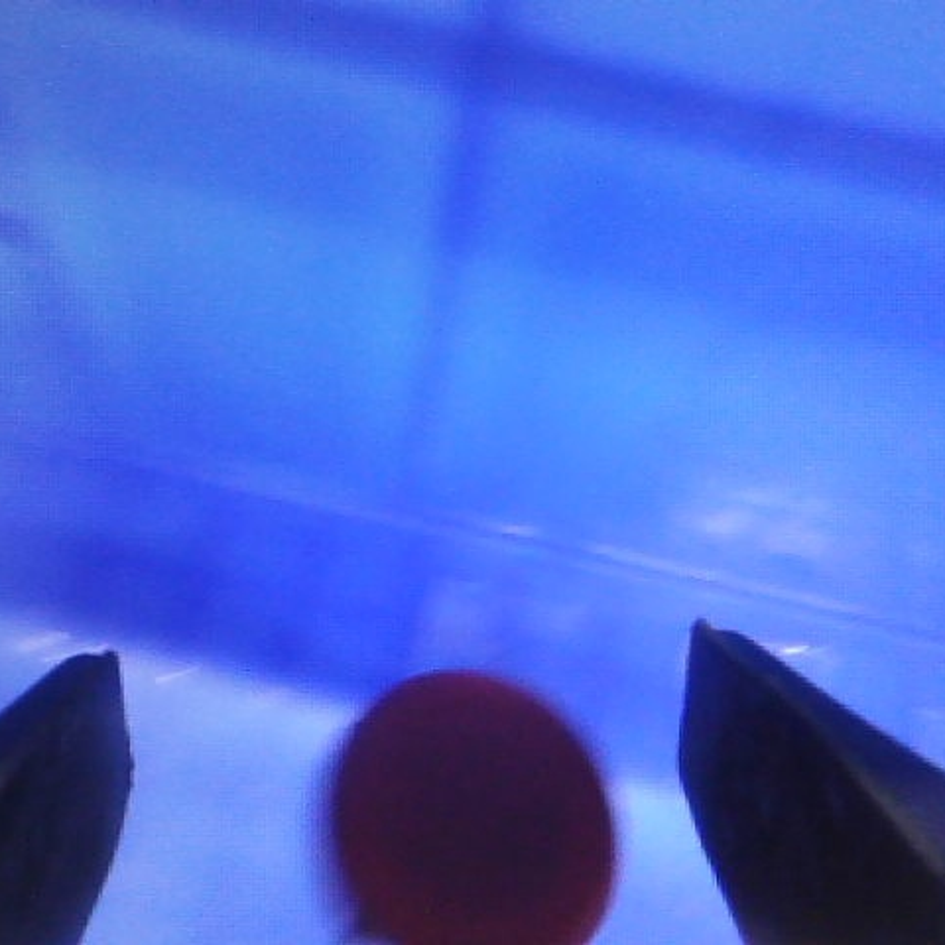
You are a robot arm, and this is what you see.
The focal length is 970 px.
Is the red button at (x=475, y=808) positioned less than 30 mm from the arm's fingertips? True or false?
True.
